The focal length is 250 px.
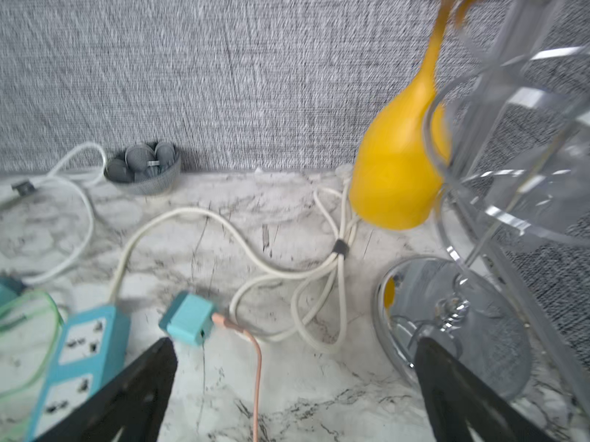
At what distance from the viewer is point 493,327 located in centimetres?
25.7

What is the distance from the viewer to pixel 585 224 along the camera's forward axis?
0.286m

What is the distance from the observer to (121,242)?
36.4cm

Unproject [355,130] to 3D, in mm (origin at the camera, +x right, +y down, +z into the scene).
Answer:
(104, -146, 423)

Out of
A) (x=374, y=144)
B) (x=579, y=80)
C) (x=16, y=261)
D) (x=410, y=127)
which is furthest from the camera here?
(x=16, y=261)

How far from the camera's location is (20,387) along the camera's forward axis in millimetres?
246

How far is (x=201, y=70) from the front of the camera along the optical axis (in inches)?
14.61

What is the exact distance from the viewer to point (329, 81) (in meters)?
0.380

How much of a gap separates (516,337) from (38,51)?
703 mm

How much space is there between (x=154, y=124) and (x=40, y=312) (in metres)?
0.294

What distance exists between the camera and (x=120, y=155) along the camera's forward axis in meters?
0.415

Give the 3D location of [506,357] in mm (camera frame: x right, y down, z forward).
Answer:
(200, 120, 236)

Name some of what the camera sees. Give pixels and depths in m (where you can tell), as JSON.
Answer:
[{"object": "blue power strip", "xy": [81, 360], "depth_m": 0.231}, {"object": "yellow glass", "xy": [392, 179]}, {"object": "pink cable", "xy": [258, 368]}, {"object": "teal adapter cube", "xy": [186, 319], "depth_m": 0.256}, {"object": "glass rack", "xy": [488, 325]}]

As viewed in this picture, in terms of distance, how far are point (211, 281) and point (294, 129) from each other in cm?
26.6

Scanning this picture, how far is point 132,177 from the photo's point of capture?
0.413m

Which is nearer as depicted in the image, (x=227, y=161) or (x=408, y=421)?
(x=408, y=421)

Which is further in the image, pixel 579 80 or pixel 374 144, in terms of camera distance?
pixel 579 80

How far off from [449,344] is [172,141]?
49.0 centimetres
